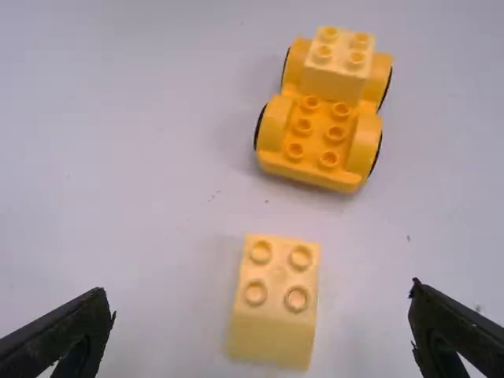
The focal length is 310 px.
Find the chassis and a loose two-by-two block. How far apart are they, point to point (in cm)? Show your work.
Chassis: at (319, 134), depth ~ 15.4 cm
Loose two-by-two block: at (276, 302), depth ~ 11.8 cm
Difference in the image plane ~ 7.5 cm
Depth difference = 15.4 - 11.8 = 3.6 cm
Straight-line distance = sqrt(difference in the image plane**2 + depth difference**2) = sqrt(7.5**2 + 3.6**2) = 8.3 cm
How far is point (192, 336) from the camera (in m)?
0.131
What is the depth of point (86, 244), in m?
0.150
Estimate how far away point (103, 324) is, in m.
0.091
